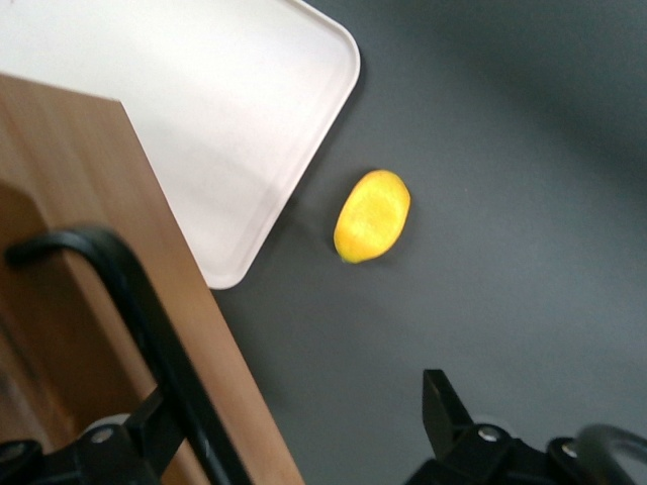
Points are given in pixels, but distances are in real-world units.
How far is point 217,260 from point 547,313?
32.6 cm

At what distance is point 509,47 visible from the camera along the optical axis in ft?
1.05

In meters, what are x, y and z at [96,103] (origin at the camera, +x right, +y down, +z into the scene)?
(-0.110, -0.066, 0.184)

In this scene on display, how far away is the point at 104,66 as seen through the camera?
0.36 metres

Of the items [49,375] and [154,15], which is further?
[154,15]

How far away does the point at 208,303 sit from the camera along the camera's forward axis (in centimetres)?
20.3

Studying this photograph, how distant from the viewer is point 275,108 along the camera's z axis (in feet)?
1.15

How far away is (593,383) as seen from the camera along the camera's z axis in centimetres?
38.2

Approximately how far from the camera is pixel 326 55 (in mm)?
336

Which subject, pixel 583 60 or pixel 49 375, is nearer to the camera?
pixel 49 375

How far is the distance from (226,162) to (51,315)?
259 millimetres

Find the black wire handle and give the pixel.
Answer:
(142,323)

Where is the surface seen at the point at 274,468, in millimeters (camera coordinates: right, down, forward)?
(-28, 116, 198)

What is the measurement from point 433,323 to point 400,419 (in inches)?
4.61

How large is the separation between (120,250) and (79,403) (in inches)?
2.24

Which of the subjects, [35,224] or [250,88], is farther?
[250,88]

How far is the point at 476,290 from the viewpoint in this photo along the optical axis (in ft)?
1.22

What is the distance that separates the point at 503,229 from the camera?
1.167ft
